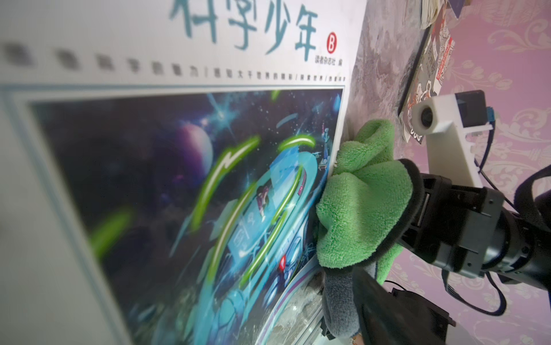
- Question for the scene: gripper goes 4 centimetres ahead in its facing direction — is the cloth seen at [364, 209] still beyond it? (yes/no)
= yes
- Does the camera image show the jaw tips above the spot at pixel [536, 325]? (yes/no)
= yes
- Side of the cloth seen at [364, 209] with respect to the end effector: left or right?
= right
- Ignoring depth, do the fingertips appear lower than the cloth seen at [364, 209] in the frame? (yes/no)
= yes
